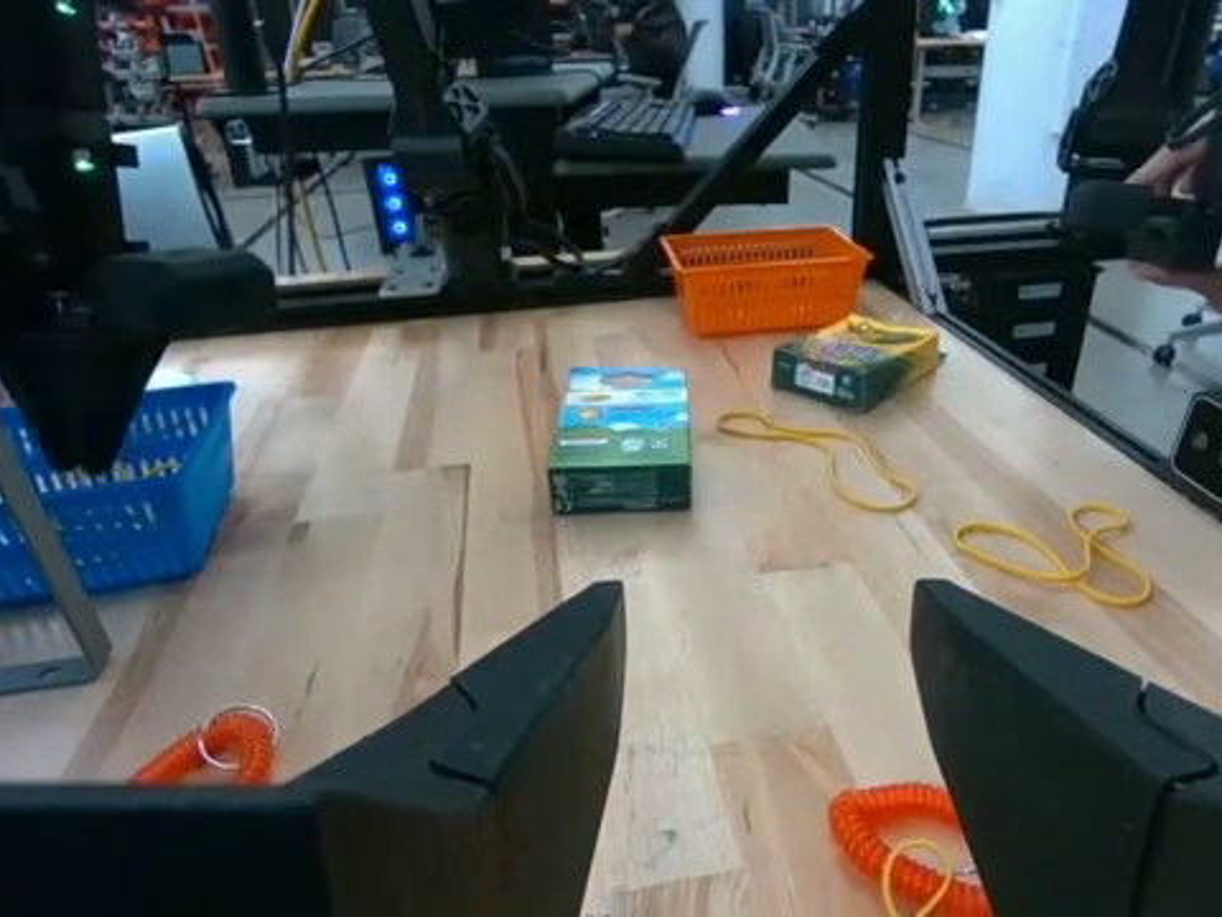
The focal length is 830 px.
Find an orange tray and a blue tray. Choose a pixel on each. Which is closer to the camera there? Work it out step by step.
Orange tray: pixel (762, 278), depth ≈ 63.9 cm
Blue tray: pixel (136, 518), depth ≈ 35.4 cm
Compare the depths: 35.4 < 63.9
Closer: blue tray
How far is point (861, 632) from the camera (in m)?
0.337
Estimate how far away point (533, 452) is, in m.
0.486
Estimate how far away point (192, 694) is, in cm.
31.5
